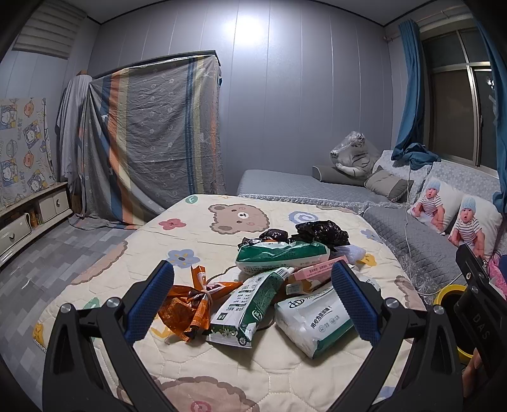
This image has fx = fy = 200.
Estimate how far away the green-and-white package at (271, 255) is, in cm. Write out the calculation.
Physical size ≈ 15.8 cm
Endpoints: (235, 261), (328, 248)
Size in pixels = √((328 - 235)² + (261 - 248)²) = 94 px
Depth = focal length × physical size / size in pixels = 200 × 15.8 / 94 = 33.6 cm
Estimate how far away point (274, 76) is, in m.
1.867
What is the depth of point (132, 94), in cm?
138.1
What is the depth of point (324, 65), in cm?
179.6
